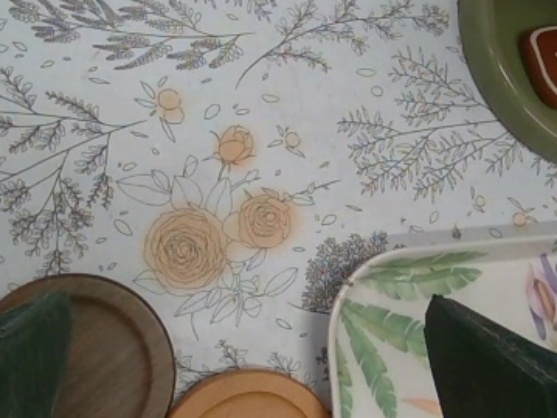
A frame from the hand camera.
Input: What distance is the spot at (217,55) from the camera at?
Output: Maybe 0.302 m.
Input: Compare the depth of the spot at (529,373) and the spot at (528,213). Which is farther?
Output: It's the spot at (528,213).
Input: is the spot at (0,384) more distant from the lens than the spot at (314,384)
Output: no
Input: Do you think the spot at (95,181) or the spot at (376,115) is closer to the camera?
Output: The spot at (95,181) is closest.
